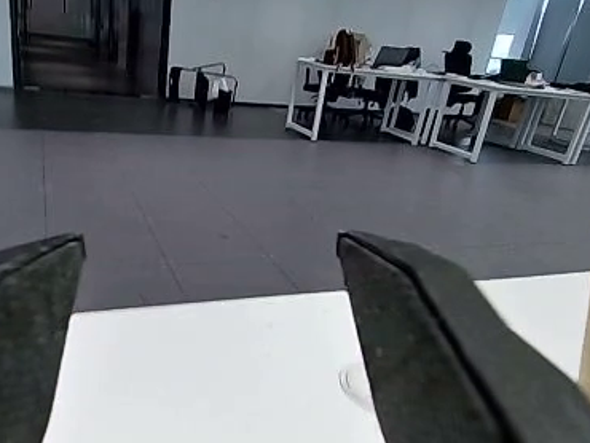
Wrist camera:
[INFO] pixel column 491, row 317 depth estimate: 6.6cm
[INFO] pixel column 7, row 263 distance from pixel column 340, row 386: 35.4cm
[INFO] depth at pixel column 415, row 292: 7.0cm
